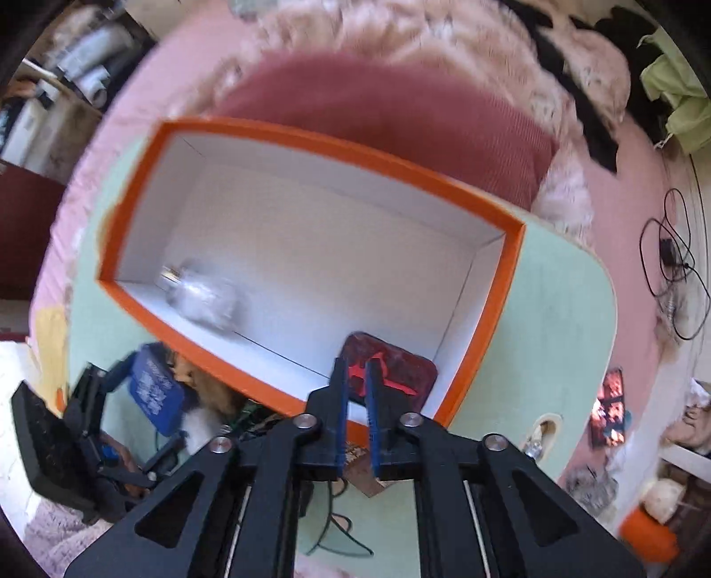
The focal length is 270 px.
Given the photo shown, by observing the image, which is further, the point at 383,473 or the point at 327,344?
the point at 327,344

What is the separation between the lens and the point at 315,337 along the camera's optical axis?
0.20m

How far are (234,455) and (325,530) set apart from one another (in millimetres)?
230

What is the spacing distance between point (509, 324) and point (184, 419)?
28.2cm

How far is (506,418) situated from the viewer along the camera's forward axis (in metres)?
0.21

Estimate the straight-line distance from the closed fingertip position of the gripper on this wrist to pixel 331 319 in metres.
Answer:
0.07

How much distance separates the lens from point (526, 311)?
213 millimetres

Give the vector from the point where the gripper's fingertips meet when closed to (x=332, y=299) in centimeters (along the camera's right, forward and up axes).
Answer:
(-1.4, 7.0, 3.7)

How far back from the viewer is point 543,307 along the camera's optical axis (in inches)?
8.39

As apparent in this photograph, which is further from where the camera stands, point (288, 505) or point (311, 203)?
point (311, 203)

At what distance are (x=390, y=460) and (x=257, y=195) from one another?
210mm

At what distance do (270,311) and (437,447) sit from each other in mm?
160

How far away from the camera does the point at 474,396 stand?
0.21 m

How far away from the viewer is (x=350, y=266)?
198 millimetres

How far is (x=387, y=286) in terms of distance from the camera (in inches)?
7.61

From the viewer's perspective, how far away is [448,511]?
0.145 ft

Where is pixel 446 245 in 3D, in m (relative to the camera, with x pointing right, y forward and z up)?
(0.069, 0.188, 0.039)

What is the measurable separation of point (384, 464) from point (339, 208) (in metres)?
0.18

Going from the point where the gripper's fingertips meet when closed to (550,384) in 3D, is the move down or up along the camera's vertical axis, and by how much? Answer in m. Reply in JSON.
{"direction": "down", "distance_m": 0.046}

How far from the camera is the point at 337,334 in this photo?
19.7cm

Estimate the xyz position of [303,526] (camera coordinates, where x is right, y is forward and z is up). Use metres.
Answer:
(-0.046, 0.201, -0.222)

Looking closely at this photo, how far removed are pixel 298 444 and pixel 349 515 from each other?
213 mm

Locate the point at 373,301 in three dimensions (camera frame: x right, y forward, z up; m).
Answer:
(0.017, 0.194, -0.001)

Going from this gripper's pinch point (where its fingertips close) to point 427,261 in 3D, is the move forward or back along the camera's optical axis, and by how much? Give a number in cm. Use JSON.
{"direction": "forward", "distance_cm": 6.1}
